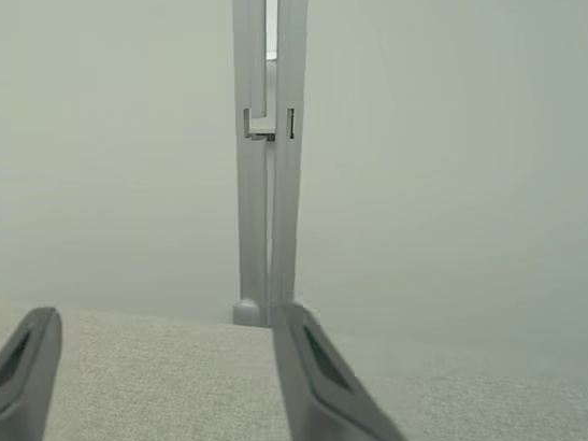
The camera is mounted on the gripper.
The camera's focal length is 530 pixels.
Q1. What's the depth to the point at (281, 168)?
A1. Close to 686 mm.

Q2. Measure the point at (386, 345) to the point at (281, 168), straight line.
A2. I'd say 311 mm.

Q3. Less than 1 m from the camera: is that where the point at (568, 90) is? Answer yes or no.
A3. Yes.

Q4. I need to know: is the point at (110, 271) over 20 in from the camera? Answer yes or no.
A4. Yes.

